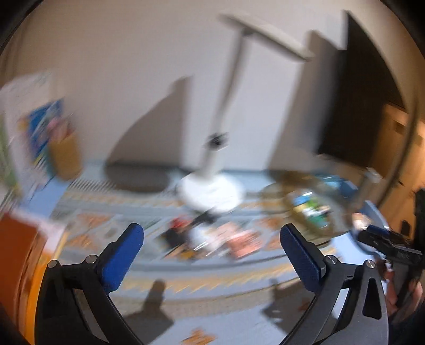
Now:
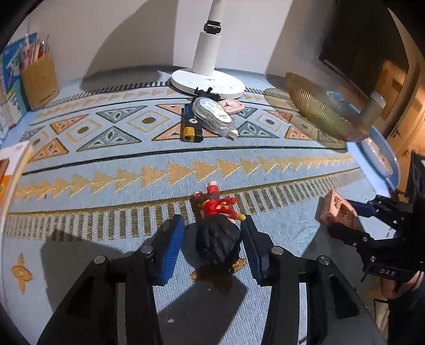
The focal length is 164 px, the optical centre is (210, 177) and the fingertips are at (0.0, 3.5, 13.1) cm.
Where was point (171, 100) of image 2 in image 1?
[178, 214]
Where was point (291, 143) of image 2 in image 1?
[270, 253]
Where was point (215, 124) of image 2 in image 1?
[207, 249]
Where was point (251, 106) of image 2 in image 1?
[244, 219]
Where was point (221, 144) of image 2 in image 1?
[211, 264]
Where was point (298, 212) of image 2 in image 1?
[259, 311]
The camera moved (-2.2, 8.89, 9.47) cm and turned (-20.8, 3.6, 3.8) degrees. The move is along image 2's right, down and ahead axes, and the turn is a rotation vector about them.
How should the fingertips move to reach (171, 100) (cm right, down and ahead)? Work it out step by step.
In image 1: (178, 214)
Lens distortion: too large to triangulate
Depth by eye ≈ 24.3 cm
Right of the camera ≈ -6.4 cm
Down from the camera ≈ -12.6 cm
Offset = (right, down, depth) - fingertips = (-6.4, -12.6, 24.3) - (0.0, 3.5, 13.1) = (-6.4, -16.1, 11.2) cm
Between the fingers? no
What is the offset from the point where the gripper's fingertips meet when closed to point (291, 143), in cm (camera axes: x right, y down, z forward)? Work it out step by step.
In image 1: (270, 253)
Lens distortion: too large to triangulate
Depth by eye ≈ 23.7 cm
Right of the camera ≈ 13.0 cm
Down from the camera ≈ -5.5 cm
Offset = (right, down, depth) - fingertips = (13.0, -5.5, 23.7) - (0.0, 3.5, 13.1) = (13.0, -9.0, 10.6) cm
Between the fingers? no
